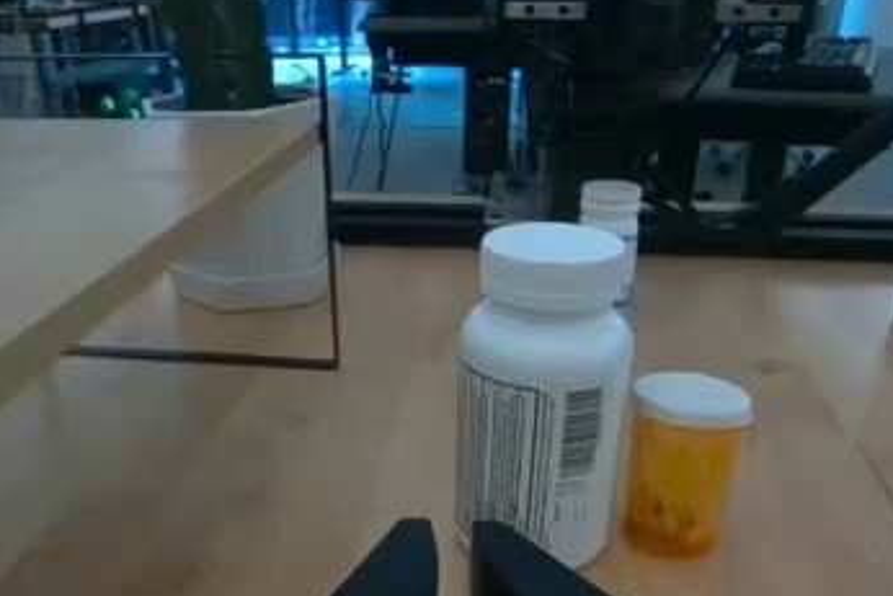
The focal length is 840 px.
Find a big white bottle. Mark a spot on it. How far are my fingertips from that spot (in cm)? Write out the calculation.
Where the fingertips would meet: pixel (453, 561), depth ≈ 11.0 cm
Big white bottle: pixel (548, 388), depth ≈ 29.0 cm
Forward = object depth - fingertip depth = 29.0 - 11.0 = 18.0 cm
Right of the fingertips ≈ 4.9 cm
Down from the fingertips ≈ -2.8 cm
Distance = sqrt(forward^2 + right^2 + down^2) = sqrt(18.0^2 + 4.9^2 + (-2.8)^2) = 18.9 cm
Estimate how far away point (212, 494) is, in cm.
39.5
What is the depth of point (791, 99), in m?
1.009
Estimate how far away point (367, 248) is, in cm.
73.0
